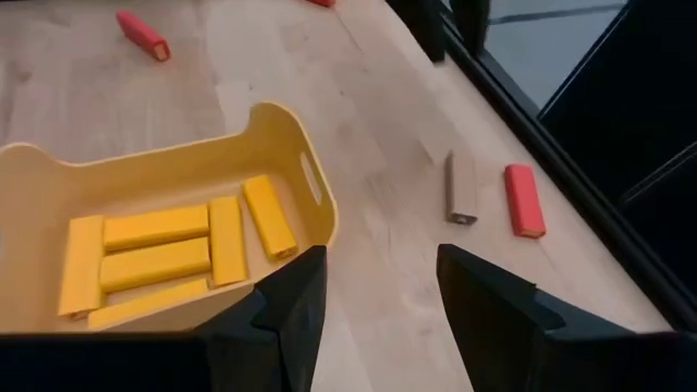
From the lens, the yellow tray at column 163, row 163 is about 0.27 m away.
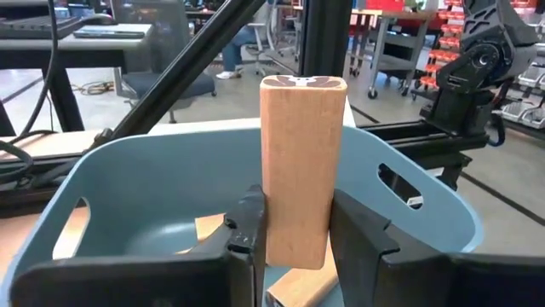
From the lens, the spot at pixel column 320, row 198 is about 0.09 m away.
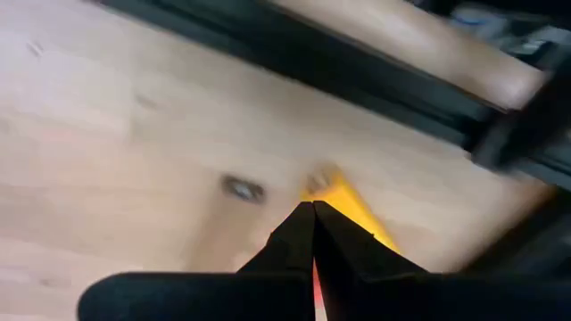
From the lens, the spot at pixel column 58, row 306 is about 0.21 m away.
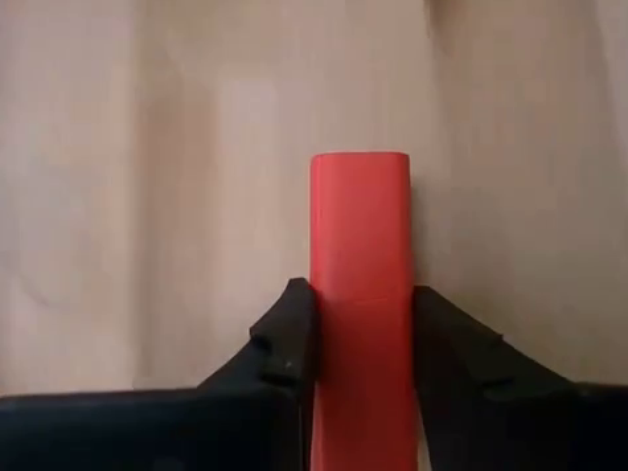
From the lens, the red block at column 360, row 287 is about 0.09 m away.
